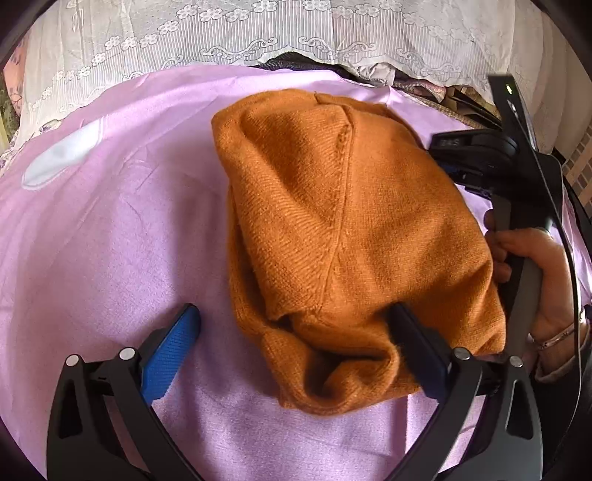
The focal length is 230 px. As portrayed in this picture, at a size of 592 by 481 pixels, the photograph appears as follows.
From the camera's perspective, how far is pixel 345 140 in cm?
9.8

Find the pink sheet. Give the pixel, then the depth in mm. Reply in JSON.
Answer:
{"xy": [110, 241], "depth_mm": 100}

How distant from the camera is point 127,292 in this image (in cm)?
8.7

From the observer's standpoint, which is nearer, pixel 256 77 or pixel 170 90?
pixel 170 90

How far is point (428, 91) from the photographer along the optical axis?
393 mm

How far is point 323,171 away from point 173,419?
125 mm

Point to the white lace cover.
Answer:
(258, 33)

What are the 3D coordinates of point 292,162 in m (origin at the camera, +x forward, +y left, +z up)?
(0.092, 0.001, 0.034)

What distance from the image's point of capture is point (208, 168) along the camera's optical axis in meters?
0.161

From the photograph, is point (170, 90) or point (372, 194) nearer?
point (372, 194)

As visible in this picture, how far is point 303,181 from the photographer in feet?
0.295

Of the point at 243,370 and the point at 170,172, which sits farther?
the point at 170,172

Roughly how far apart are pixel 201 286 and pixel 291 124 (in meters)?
0.089

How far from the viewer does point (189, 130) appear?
188mm

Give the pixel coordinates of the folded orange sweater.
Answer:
(352, 229)

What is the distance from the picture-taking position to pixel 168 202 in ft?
0.421

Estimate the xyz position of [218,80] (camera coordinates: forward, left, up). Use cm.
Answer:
(23.8, 10.4, 22.1)

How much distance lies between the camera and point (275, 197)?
0.284 ft

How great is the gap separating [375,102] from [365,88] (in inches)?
2.12

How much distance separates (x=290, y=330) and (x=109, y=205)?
142mm
